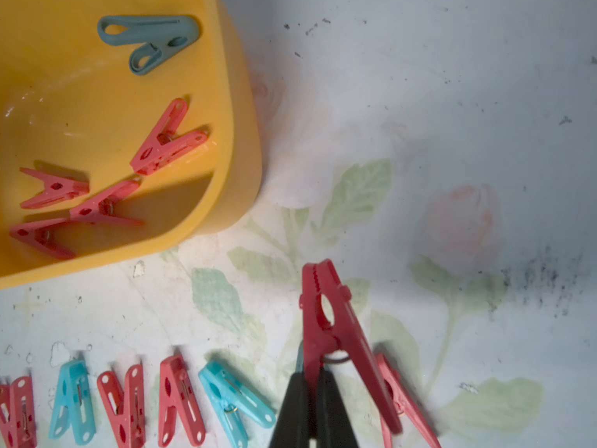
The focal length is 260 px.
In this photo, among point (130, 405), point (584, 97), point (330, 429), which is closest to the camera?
point (330, 429)

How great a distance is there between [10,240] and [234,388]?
0.701ft

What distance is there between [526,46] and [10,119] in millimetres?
380

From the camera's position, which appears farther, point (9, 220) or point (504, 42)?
point (9, 220)

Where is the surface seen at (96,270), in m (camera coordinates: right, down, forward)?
(-0.159, 0.035, 0.212)

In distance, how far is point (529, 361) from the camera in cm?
13.9

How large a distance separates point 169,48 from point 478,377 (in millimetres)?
281

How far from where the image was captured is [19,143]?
231 mm

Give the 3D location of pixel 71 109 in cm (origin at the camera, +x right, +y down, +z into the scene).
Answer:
(-18.5, -8.6, 22.3)

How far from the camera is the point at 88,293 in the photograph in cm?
21.3

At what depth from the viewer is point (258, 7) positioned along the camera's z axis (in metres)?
0.190

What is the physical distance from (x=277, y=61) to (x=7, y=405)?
0.335 meters

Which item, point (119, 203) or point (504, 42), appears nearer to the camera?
point (504, 42)

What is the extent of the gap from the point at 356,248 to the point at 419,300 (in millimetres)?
46

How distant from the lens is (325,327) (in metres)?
0.089

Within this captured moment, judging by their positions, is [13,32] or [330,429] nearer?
[330,429]

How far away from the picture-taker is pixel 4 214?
22.3 centimetres

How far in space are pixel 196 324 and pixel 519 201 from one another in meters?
0.217

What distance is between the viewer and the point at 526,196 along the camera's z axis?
5.69 inches

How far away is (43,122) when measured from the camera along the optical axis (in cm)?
22.8

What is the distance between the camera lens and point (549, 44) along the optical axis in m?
0.147

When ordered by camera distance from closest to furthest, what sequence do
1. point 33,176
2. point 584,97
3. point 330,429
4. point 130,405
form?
1. point 330,429
2. point 584,97
3. point 130,405
4. point 33,176

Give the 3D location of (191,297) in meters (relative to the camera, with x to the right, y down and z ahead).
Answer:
(-0.077, 0.050, 0.191)
